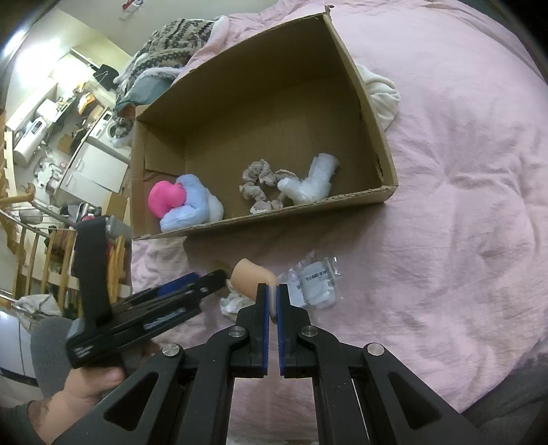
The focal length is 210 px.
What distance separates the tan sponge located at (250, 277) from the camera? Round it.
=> Around 0.13 m.
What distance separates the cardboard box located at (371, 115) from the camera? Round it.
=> Around 0.11 m.
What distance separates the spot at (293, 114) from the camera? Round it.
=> Around 0.23 m.
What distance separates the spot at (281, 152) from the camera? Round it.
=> Around 0.24 m.
